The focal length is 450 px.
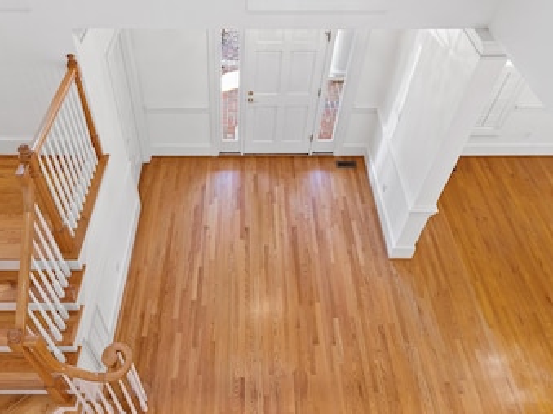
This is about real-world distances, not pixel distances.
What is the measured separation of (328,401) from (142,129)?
3423 millimetres

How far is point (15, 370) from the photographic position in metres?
2.75

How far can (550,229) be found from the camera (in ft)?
16.4

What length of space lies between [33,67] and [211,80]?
2024 millimetres

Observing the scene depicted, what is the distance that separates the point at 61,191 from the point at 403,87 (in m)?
3.34

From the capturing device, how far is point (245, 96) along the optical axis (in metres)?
4.93

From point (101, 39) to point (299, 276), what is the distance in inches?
109

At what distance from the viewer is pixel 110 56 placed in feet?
12.3

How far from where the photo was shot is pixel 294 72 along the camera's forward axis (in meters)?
4.81

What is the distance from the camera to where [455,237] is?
15.9ft

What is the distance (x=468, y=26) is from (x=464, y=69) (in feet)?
0.99

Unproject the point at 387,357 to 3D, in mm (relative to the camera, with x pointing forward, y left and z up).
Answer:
(3921, -935, -1281)

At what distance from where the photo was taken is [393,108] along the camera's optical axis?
15.5 feet

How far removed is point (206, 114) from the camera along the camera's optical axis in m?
5.02

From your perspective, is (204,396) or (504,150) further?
(504,150)

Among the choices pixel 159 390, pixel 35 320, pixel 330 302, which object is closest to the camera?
pixel 35 320

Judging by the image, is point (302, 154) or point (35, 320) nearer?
point (35, 320)

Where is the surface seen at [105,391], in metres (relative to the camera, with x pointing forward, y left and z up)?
(3.00, 1.16, -1.24)

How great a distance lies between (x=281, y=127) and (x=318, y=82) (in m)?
0.71

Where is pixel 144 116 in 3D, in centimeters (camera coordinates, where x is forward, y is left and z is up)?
(495, 151, 104)

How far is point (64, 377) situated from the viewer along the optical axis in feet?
8.79

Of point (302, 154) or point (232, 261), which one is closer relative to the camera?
point (232, 261)

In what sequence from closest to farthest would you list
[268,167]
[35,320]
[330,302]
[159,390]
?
[35,320] → [159,390] → [330,302] → [268,167]
